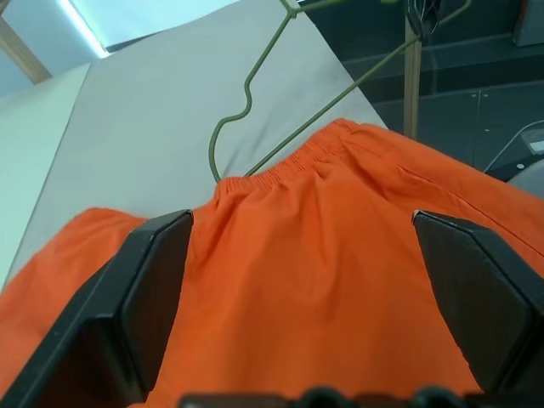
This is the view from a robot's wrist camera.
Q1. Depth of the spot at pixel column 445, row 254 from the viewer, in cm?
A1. 9 cm.

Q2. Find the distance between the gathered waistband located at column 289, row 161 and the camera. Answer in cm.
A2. 27 cm.

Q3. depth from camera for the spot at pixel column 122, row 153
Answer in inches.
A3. 16 in.

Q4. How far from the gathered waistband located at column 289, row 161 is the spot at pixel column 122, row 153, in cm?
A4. 23 cm.

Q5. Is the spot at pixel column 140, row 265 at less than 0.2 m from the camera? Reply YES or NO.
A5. YES.

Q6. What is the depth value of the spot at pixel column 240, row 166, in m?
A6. 0.32 m.

